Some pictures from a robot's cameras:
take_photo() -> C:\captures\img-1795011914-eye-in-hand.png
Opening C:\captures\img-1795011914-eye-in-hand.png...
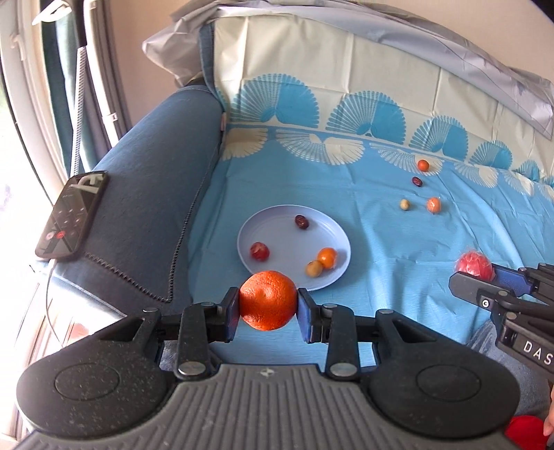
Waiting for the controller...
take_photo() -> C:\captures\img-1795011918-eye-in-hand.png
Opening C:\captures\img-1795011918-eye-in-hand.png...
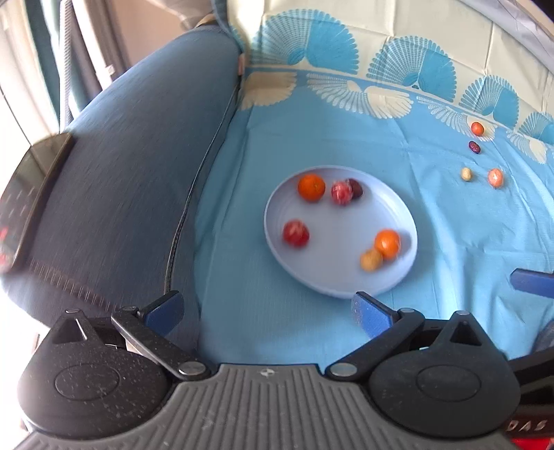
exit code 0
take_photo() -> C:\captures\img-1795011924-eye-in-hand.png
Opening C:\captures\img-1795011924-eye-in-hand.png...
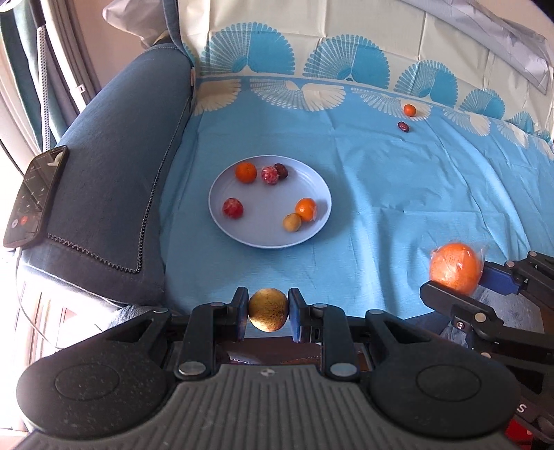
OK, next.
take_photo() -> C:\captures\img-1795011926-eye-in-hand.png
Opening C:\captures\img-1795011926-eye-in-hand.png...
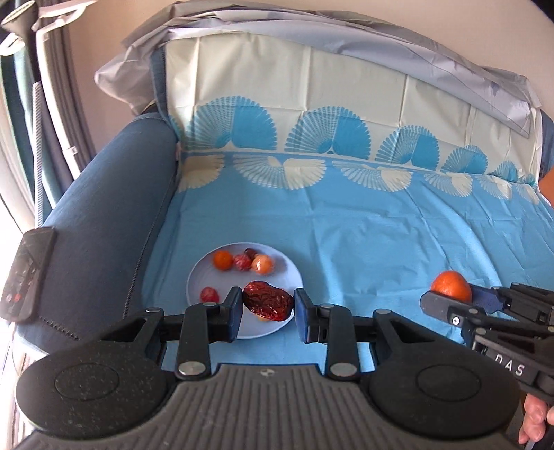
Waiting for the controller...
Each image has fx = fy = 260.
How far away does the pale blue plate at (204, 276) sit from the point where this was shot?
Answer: In camera coordinates, the pale blue plate at (204, 276) has a depth of 45.2 cm.
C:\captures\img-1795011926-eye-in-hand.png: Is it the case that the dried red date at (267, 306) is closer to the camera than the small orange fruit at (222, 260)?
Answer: Yes.
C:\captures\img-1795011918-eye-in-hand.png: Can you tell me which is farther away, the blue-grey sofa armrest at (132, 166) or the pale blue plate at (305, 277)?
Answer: Between the blue-grey sofa armrest at (132, 166) and the pale blue plate at (305, 277), the one lying at greater depth is the pale blue plate.
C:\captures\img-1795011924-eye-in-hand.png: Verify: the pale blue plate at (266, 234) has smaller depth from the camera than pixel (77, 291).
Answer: No.
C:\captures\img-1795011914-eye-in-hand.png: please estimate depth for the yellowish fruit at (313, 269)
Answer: Along the camera's viewing axis, the yellowish fruit at (313, 269) is 41.0 cm out.
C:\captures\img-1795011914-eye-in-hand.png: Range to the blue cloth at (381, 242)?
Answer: From the look of it, the blue cloth at (381, 242) is 47.9 cm from the camera.
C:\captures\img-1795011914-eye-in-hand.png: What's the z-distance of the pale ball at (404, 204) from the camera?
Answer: From where the picture was taken, the pale ball at (404, 204) is about 54.8 cm away.
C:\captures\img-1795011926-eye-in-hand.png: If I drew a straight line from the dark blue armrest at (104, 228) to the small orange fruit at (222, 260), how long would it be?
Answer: The Euclidean distance from the dark blue armrest at (104, 228) to the small orange fruit at (222, 260) measures 21.8 cm.
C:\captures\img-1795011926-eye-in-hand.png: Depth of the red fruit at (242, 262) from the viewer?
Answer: The red fruit at (242, 262) sits 46.2 cm from the camera.
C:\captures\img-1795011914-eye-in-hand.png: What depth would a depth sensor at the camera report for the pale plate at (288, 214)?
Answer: The depth of the pale plate at (288, 214) is 50.9 cm.
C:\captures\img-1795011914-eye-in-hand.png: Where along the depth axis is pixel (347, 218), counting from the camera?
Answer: Pixel (347, 218) has a depth from the camera of 53.0 cm.
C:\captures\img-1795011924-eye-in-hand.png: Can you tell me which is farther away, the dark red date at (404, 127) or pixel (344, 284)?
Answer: Comparing how far the dark red date at (404, 127) and pixel (344, 284) are from the camera, the farther is the dark red date at (404, 127).
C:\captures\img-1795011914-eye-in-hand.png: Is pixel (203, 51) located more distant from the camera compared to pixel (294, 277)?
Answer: Yes.
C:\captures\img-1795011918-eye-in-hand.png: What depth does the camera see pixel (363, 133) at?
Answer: Pixel (363, 133) is at a depth of 45.1 cm.
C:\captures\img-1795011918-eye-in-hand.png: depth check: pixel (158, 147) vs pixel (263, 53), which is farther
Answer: Of the pair pixel (158, 147) and pixel (263, 53), the one farther out is pixel (263, 53).
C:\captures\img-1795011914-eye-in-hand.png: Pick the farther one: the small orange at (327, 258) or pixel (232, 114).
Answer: Between pixel (232, 114) and the small orange at (327, 258), the one that lies farther from the camera is pixel (232, 114).
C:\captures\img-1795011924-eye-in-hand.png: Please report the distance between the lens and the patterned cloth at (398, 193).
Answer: The camera sees the patterned cloth at (398, 193) at a depth of 45.1 cm.
